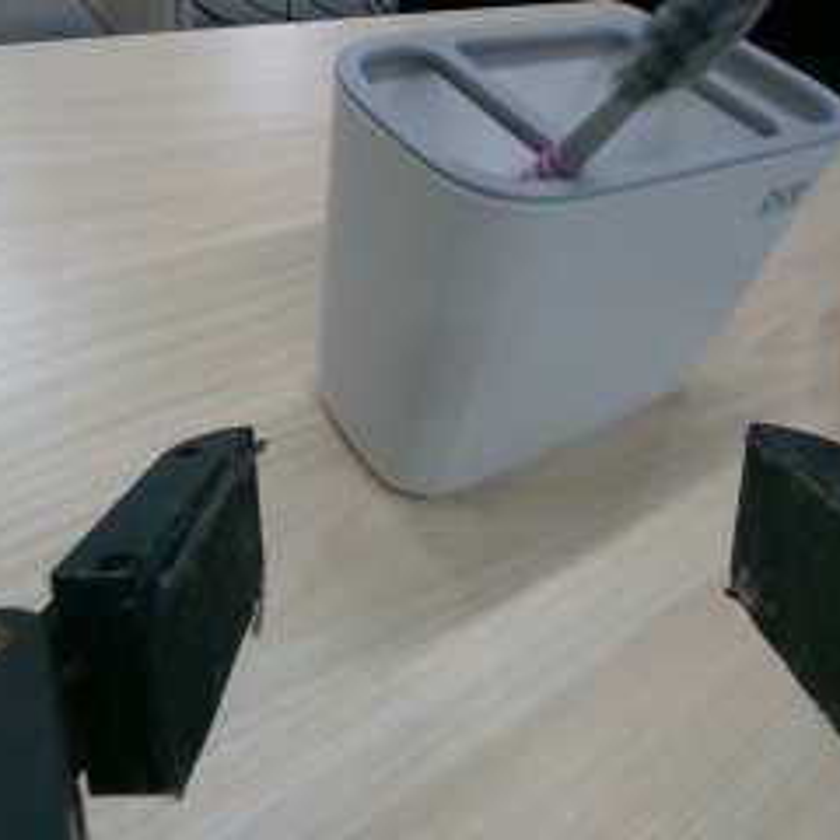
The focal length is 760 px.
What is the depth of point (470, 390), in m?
0.202
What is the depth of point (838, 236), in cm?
42.2
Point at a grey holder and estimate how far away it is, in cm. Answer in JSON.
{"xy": [575, 264], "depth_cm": 18.0}
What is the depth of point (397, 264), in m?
0.187
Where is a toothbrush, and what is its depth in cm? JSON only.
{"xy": [645, 68], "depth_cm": 13.8}
